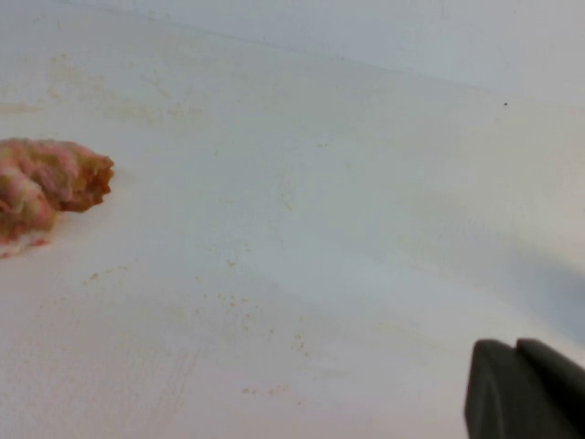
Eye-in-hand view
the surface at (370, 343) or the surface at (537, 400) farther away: surface at (370, 343)
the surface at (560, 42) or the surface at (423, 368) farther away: surface at (560, 42)
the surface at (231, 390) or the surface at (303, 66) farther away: surface at (303, 66)
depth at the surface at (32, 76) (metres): 0.41
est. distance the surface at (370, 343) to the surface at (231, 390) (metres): 0.07
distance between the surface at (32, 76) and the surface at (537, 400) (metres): 0.42
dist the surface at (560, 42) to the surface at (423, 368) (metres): 0.34
